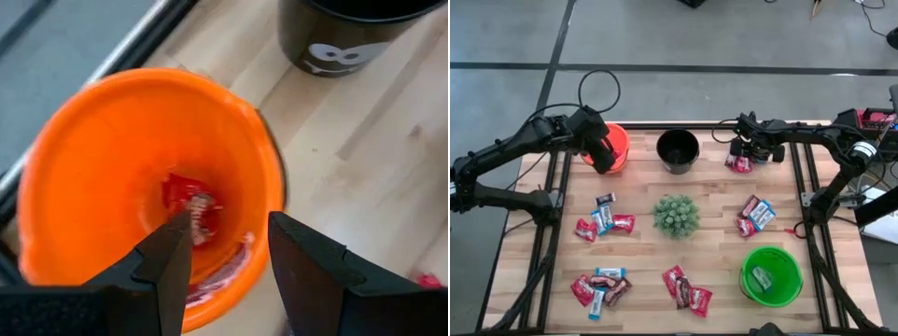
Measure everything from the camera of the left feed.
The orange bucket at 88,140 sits 228mm from the camera.
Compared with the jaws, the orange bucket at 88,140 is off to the left.
